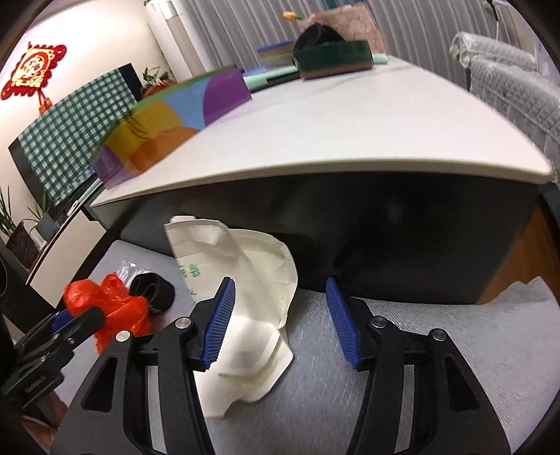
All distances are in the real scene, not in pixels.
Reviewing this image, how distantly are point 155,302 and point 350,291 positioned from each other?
17.2 cm

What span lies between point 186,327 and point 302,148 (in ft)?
0.288

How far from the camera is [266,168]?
86 millimetres

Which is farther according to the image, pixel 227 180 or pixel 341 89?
pixel 341 89

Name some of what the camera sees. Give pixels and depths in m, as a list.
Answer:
- bench (350, 157): 0.069 m
- white paper bag (244, 297): 0.135 m

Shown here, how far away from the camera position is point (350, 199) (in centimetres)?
7.9

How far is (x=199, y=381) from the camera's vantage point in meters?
0.105

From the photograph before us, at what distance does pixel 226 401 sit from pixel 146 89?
1.621ft

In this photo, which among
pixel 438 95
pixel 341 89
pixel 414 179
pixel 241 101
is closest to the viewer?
pixel 414 179

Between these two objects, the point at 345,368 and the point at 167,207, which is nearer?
the point at 345,368

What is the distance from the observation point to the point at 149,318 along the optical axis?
0.596 feet

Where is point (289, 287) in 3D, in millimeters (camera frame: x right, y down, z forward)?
(6, 34, 123)

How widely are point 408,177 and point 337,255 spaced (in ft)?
0.184

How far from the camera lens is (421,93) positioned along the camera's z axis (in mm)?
106

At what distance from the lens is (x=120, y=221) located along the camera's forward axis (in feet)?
0.825

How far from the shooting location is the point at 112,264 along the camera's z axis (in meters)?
0.302

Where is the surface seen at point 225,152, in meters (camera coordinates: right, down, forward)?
(-0.033, -0.047, 0.122)

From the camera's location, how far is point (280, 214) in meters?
0.101
